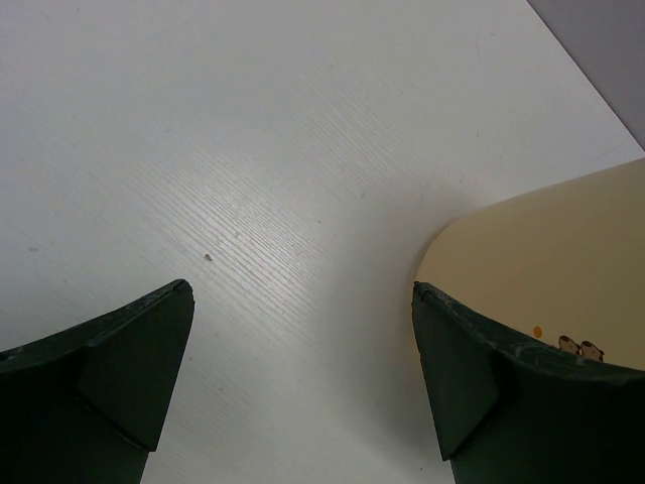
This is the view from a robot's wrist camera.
The camera depth at point [421, 451] is 0.367 m.
Of point [159, 213] and point [50, 357], the lower depth value goes to point [50, 357].
A straight line from point [553, 108] to point [204, 61] would be 0.413 m long.
From where the picture was taken, point [288, 442] is about 0.324 m away.
Looking at point [147, 186] and point [553, 108], the one further back is point [553, 108].
The actual distance between point [421, 451] and point [159, 213] is close to 0.315 m.
